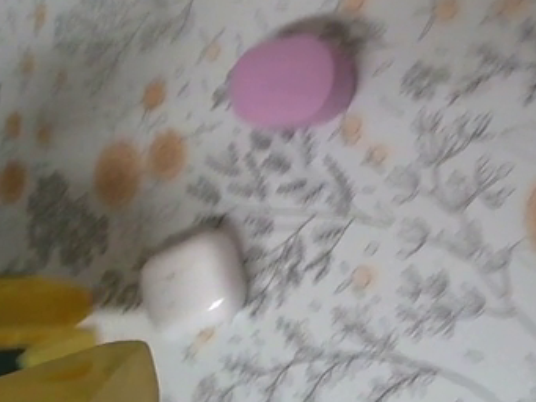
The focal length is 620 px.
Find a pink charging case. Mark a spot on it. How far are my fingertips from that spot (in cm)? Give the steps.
Where the fingertips would meet: at (356, 366), depth ≈ 9.3 cm
Pink charging case: at (293, 82), depth ≈ 27.5 cm
Forward = object depth - fingertip depth = 27.5 - 9.3 = 18.2 cm
Right of the fingertips ≈ -2.6 cm
Down from the fingertips ≈ -5.8 cm
Distance = √(forward² + right² + down²) = √(18.2² + (-2.6)² + (-5.8)²) = 19.3 cm
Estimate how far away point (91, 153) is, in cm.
37.7
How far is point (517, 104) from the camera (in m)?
0.247
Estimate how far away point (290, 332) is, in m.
0.289
